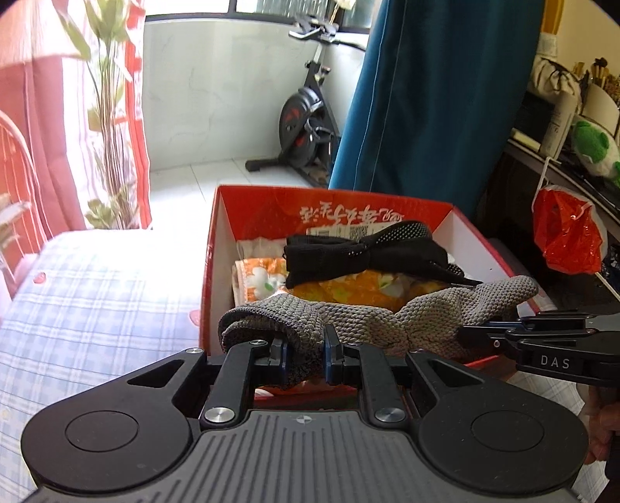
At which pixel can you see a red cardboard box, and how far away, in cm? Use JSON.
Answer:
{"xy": [210, 247], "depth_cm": 21.4}

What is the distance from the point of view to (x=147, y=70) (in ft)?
4.081

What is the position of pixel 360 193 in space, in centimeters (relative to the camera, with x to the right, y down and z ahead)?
(6.3, -7.8, 32.3)

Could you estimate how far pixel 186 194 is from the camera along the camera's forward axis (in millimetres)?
1489

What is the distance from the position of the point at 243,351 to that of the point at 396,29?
1.392ft

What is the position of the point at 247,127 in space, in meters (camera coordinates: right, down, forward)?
(-0.396, -0.914, 1.799)

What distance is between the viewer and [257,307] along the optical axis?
13.1 centimetres

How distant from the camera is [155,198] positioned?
4.668 ft

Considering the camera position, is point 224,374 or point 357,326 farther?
point 357,326

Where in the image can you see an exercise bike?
(307, 119)

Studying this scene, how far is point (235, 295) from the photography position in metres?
0.237

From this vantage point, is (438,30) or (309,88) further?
(309,88)

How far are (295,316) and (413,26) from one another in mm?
416

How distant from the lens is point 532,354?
127mm

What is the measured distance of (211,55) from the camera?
1.364 meters

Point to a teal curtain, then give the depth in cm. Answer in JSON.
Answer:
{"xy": [430, 96], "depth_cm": 36.0}

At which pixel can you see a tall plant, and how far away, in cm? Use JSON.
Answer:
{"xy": [109, 116], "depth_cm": 50.3}

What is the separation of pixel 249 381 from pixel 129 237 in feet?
1.381

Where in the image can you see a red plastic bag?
(566, 235)

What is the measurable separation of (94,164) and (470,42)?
29.70 inches

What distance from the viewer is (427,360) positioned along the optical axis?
8.6 cm

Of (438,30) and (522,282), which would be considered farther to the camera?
(438,30)

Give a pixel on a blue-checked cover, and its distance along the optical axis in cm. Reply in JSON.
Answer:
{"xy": [96, 293], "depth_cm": 30.0}
